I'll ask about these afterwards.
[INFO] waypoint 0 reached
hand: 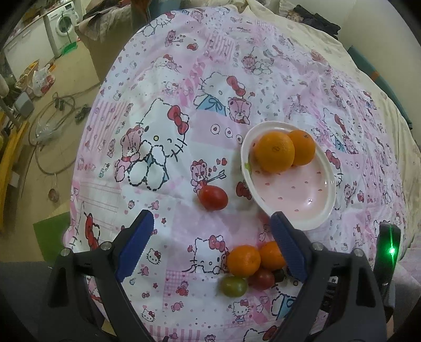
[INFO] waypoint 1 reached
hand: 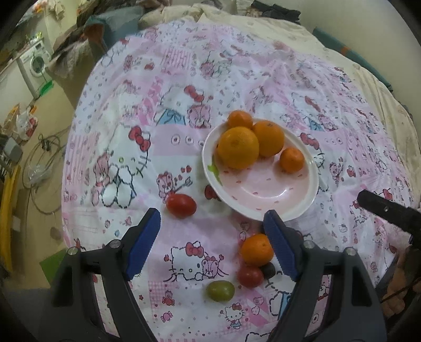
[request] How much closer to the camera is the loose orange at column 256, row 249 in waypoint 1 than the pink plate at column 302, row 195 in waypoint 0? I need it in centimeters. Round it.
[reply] 8 cm.
